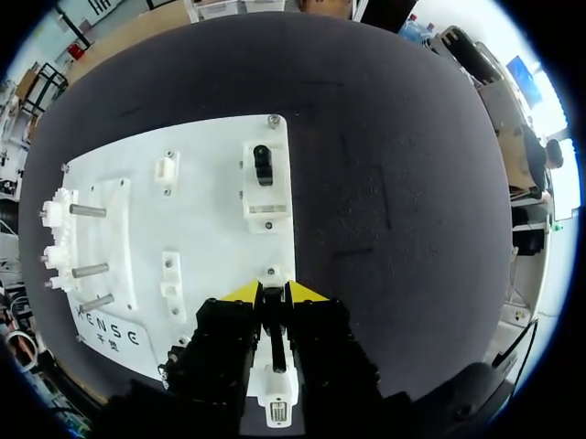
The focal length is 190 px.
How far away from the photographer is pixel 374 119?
0.516ft

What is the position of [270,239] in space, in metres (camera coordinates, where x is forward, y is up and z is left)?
(0.134, -0.018, 0.008)

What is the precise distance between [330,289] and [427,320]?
0.14 meters

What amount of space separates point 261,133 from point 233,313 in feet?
0.41

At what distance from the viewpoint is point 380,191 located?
15.2 centimetres

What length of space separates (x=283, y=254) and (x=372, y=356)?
145 millimetres

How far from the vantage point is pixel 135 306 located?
0.12 meters

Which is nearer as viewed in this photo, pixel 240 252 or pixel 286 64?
pixel 240 252

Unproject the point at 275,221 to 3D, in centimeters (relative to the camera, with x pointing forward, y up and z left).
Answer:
(13.2, -0.6, 0.5)

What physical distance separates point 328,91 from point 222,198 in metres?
0.14

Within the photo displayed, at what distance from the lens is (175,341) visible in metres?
0.12

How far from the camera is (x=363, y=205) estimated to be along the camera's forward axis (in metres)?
0.15

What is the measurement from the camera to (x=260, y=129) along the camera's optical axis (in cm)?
14.1

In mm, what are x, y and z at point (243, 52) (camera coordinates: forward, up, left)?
(157, 180, 44)

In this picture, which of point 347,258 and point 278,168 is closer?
point 278,168

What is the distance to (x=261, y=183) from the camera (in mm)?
113

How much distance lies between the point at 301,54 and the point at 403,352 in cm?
35.1

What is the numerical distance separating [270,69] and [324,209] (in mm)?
150

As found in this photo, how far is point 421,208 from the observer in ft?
0.50

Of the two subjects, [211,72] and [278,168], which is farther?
[211,72]

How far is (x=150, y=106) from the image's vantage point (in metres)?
0.15
